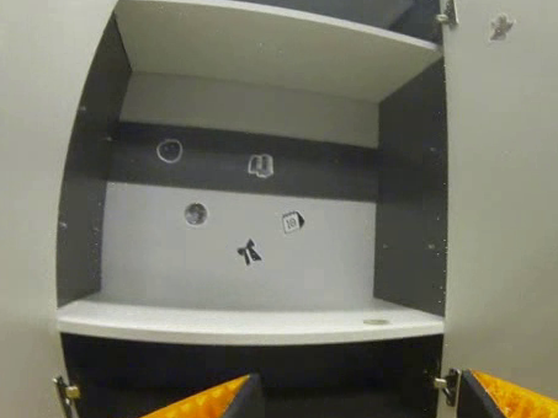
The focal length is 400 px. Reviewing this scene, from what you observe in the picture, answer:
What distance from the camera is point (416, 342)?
0.507 meters

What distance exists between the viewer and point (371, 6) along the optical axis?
2.040 feet

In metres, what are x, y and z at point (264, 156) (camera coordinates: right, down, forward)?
(-0.027, -0.102, 0.678)

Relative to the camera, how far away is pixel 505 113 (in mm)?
365

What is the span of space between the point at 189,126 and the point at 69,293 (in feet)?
1.222

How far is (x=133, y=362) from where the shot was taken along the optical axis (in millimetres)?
564

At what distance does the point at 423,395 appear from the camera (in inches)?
18.29

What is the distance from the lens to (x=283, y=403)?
0.553 meters

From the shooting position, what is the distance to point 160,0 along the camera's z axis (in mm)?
429

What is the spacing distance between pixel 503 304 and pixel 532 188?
0.461ft

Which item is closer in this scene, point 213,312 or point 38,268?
point 38,268

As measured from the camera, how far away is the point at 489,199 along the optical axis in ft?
1.274

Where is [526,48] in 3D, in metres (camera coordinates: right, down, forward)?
(0.256, -0.200, 0.328)

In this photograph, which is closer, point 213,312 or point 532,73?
point 532,73

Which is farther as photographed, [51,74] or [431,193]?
[431,193]

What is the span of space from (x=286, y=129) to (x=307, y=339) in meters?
0.437

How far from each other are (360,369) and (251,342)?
0.372 meters

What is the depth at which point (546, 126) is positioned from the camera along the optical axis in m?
0.305

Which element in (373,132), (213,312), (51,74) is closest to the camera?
(51,74)

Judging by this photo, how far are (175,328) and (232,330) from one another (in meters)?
0.060

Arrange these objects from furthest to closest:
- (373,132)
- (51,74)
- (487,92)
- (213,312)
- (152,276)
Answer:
(373,132) → (152,276) → (213,312) → (487,92) → (51,74)

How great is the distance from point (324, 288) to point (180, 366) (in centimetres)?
29.4

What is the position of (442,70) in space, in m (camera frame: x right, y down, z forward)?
(0.231, -0.232, 0.505)
